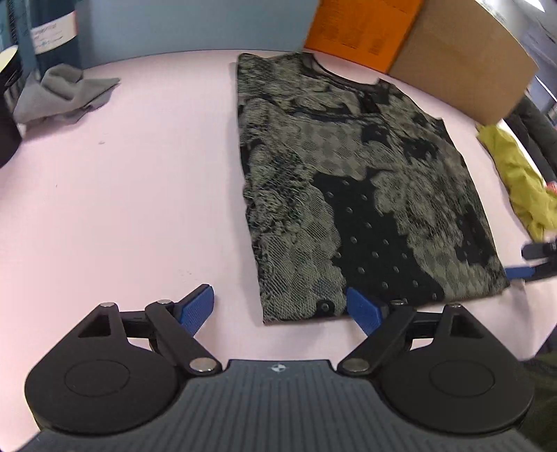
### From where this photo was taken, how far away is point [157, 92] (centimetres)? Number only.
25.7

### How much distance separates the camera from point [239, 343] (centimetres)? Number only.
14.8

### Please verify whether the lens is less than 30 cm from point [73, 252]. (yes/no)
yes

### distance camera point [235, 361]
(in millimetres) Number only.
62

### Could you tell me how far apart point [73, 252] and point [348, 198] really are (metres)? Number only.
0.223

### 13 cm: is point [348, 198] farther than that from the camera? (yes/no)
yes

